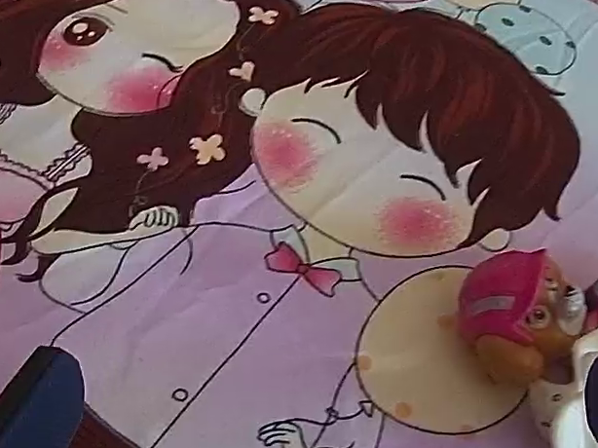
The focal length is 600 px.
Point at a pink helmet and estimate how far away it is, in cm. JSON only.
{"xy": [498, 293], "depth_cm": 17.4}
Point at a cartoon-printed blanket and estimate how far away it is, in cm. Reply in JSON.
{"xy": [195, 117], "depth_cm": 22.9}
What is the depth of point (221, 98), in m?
0.235
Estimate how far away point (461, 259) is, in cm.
21.2
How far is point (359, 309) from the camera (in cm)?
19.6
